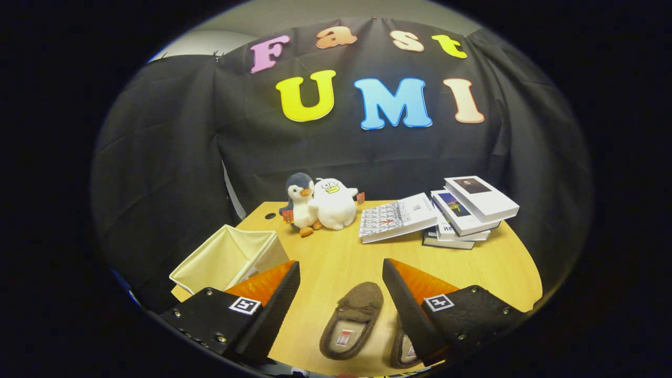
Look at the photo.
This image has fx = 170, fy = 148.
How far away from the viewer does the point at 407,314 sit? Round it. Maybe 7 centimetres.
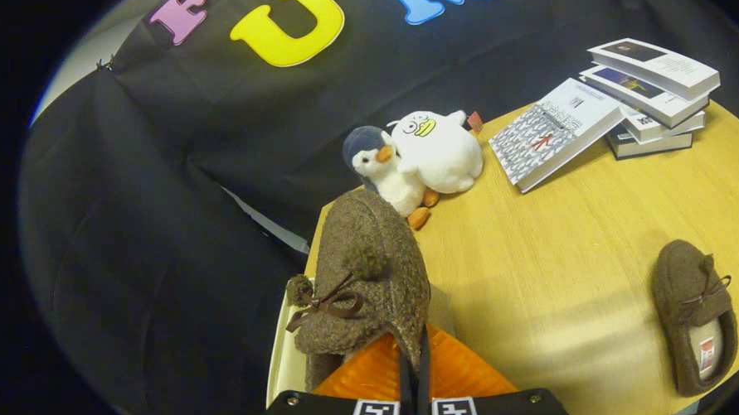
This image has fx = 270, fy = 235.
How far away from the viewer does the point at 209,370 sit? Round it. Maybe 59 centimetres.
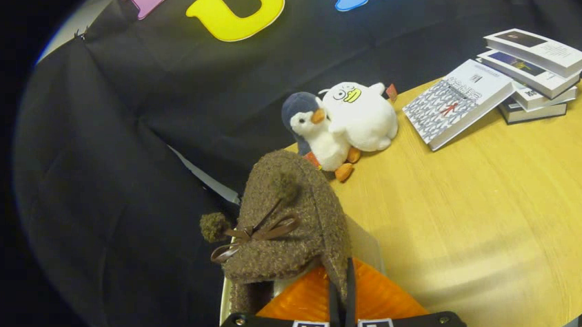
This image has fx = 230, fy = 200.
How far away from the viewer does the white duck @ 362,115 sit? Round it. Maybe 45 centimetres.
